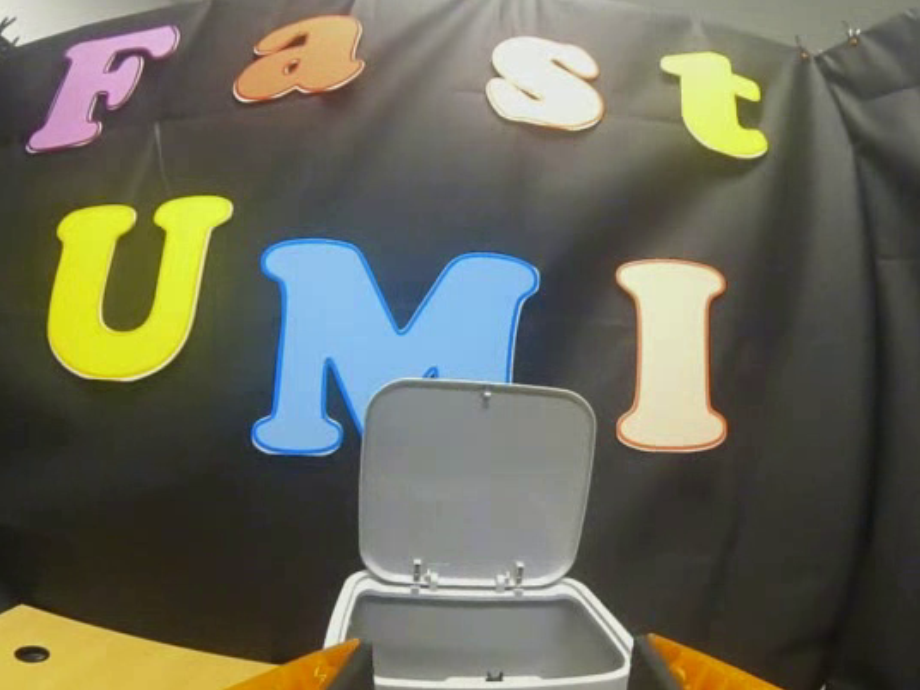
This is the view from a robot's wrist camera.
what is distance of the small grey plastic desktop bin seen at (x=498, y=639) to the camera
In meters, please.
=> About 0.470 m from the camera.
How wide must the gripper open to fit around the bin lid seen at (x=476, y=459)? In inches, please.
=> That'd be about 7.6 in.
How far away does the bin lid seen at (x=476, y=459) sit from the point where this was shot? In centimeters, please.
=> Roughly 44.7 cm.
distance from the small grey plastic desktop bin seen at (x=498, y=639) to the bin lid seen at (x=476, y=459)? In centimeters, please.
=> Approximately 19.5 cm.
